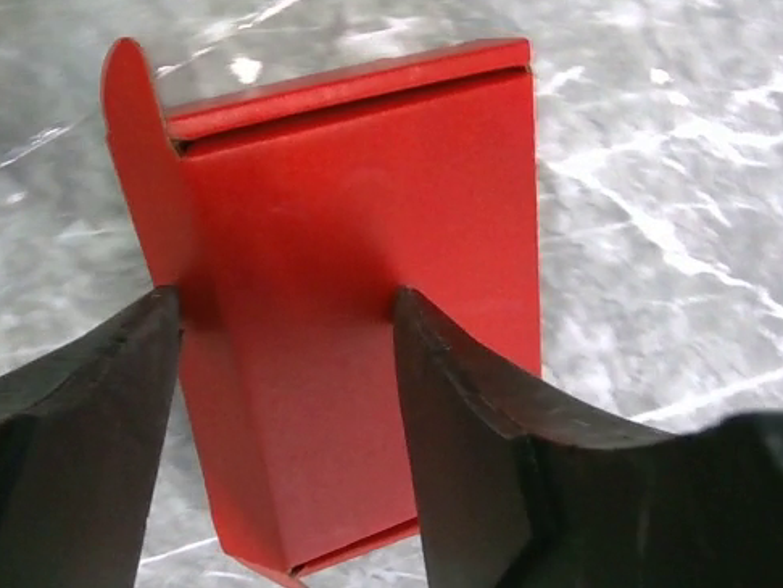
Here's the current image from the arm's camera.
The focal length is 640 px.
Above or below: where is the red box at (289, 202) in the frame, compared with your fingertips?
above
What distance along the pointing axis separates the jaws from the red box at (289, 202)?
0.01 m
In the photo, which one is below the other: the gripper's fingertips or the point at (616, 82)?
the gripper's fingertips
